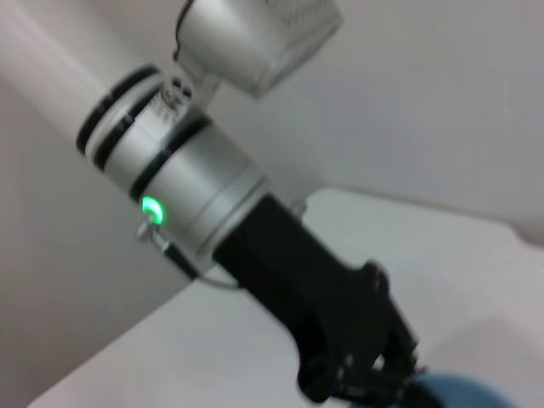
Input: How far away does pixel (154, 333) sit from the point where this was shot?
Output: 30.9 in.
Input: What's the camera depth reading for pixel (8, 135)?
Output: 42.1 in.
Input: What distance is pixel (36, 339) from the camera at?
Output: 52.5 in.
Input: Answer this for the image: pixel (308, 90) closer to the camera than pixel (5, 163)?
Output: Yes.
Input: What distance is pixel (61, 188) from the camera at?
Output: 44.4 in.
